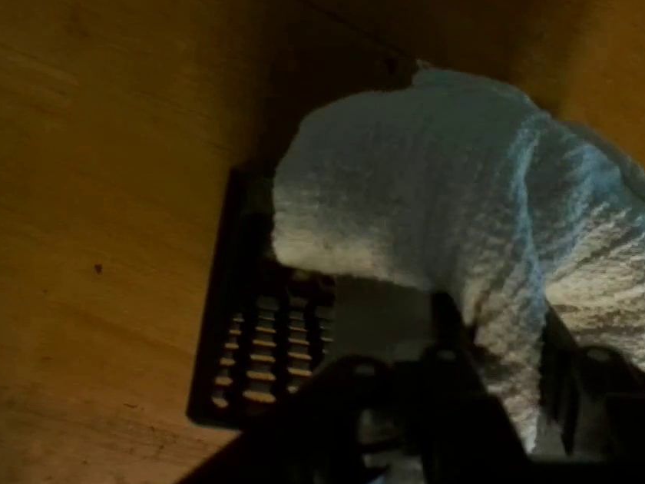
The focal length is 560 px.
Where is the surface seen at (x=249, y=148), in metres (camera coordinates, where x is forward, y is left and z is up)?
(0.293, 0.036, 0.047)

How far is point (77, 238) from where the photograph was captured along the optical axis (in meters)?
0.296

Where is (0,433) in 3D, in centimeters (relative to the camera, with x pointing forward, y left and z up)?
(31.3, 16.6, -10.0)

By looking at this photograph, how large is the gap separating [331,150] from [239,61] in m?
0.136

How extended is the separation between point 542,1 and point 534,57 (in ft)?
0.091

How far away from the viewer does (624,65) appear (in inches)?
11.63

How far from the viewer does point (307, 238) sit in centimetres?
17.4

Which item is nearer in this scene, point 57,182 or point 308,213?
point 308,213

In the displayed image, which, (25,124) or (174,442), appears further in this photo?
(174,442)

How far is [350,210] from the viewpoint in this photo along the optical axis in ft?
0.546

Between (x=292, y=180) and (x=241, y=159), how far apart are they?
127mm

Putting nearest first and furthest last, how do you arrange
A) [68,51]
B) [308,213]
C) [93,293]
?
1. [308,213]
2. [68,51]
3. [93,293]

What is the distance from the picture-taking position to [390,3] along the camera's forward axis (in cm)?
28.4

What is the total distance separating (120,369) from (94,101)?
0.448 feet

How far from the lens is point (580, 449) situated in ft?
0.385

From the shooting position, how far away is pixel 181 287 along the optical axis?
30.4 centimetres

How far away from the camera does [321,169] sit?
17.0 cm

